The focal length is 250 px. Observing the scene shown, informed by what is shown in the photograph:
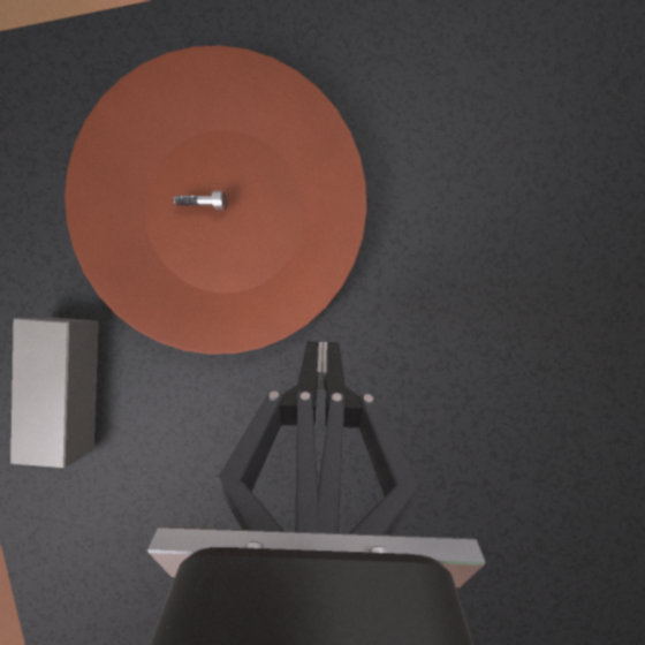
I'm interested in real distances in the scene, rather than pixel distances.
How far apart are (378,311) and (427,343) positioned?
5.4cm

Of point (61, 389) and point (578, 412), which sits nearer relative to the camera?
point (61, 389)

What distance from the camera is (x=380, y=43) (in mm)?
215

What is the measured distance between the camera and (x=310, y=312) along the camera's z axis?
20.5 cm

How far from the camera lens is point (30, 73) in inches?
8.65

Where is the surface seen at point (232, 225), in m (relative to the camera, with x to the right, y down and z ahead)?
(-0.080, -0.086, 0.219)

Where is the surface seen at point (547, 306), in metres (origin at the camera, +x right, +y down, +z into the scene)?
(0.202, -0.014, 0.224)

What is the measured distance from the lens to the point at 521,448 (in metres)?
0.229

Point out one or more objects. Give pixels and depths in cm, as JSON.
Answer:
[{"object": "plate", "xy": [205, 250], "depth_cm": 22.1}, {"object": "block", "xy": [53, 391], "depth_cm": 20.3}, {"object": "bolt", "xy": [215, 200], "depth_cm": 20.4}]

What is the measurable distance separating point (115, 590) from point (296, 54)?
0.520 meters

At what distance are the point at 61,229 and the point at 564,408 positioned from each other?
48.4 centimetres

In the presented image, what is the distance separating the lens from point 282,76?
198 millimetres

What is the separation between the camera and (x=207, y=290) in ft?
0.729

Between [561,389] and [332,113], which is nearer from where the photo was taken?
[332,113]

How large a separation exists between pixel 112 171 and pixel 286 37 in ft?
0.618

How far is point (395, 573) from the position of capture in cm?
6.1

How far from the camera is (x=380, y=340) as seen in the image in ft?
0.743
